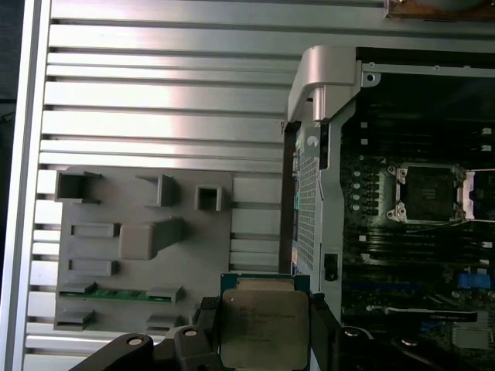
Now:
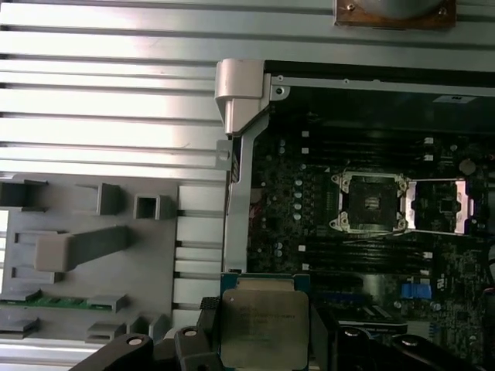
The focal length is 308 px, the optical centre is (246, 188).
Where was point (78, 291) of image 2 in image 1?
[134, 284]
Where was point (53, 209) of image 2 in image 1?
[107, 201]
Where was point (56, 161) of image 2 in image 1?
[108, 153]
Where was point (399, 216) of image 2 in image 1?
[456, 207]
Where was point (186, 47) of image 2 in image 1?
[235, 39]
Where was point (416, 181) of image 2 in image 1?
[474, 171]
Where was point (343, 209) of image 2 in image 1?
[401, 200]
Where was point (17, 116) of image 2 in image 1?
[68, 109]
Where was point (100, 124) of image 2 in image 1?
[152, 117]
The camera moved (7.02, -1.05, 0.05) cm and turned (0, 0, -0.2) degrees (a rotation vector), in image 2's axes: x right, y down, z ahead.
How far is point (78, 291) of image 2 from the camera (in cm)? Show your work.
Match in image 1: (134, 284)
Lens distortion: small
With the camera's turn undone = (134, 284) rotated by (0, 0, 0.2) degrees = (134, 284)
Shift in x = 134 − 78 = 56 px
Pixels from centre = 134 − 246 = -112 px
Depth = (focal length × move right − pixels from centre × move ahead) / shift = (308 × 7.02 − (-112) × 0.05) / 56 = (2162.16 − (-5.6)) / 56 = 2167.76 / 56 = 38.7 cm
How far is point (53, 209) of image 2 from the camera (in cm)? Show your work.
Match in image 1: (107, 201)
Lens distortion: small
With the camera's turn undone = (107, 201) rotated by (0, 0, 0.2) degrees = (107, 201)
Shift in x = 107 − 53 = 54 px
Pixels from centre = 107 − 246 = -139 px
Depth = (focal length × move right − pixels from centre × move ahead) / shift = (308 × 7.02 − (-139) × 0.05) / 54 = (2162.16 − (-6.95)) / 54 = 2169.11 / 54 = 40.2 cm
